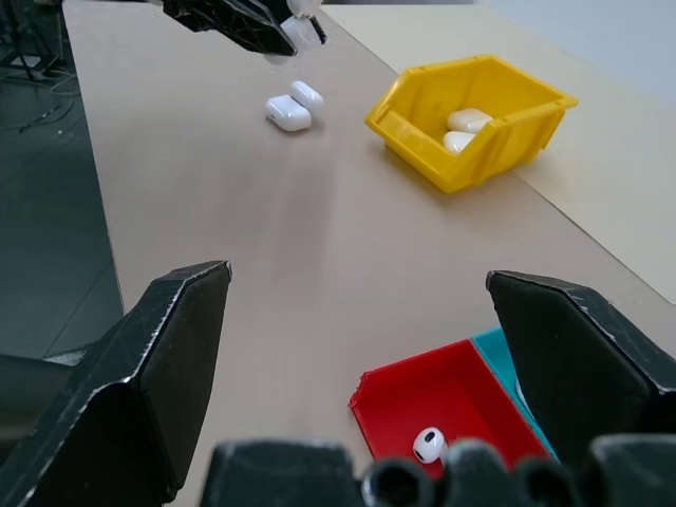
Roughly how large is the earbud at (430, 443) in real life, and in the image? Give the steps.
Real size ≈ 1.8 cm
Edge pixels: (417, 457), (441, 433)
Size in pixels = sqrt((441 - 417)^2 + (457 - 433)^2) = 34 px
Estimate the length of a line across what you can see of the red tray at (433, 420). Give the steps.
Real size ≈ 8.0 cm
Edge pixels: (367, 442), (508, 397)
Size in pixels = sqrt((508 - 367)^2 + (442 - 397)^2) = 148 px
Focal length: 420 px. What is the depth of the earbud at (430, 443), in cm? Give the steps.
Distance from the camera = focal length * real size / size in pixels = 420 * 1.8 / 34 = 22.2 cm
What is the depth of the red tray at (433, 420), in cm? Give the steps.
Distance from the camera = focal length * real size / size in pixels = 420 * 8.0 / 148 = 22.7 cm
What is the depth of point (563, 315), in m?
0.07
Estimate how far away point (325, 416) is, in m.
0.23
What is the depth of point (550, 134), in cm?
40.3
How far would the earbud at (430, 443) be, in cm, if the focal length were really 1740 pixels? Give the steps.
Distance from the camera = focal length * real size / size in pixels = 1740 * 1.8 / 34 = 92.1 cm
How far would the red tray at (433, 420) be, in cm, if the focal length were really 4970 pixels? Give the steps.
Distance from the camera = focal length * real size / size in pixels = 4970 * 8.0 / 148 = 268.6 cm
